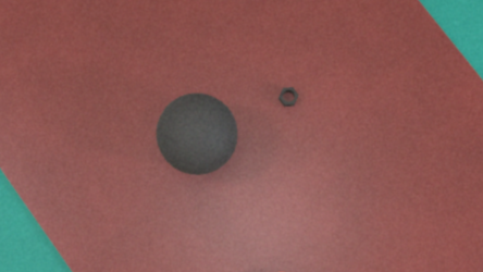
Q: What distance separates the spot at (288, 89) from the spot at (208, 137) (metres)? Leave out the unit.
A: 0.07
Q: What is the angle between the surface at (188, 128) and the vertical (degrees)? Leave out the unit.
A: 80
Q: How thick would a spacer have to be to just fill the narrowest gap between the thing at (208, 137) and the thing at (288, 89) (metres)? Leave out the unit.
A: 0.03
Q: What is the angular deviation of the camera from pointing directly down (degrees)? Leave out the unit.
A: 13
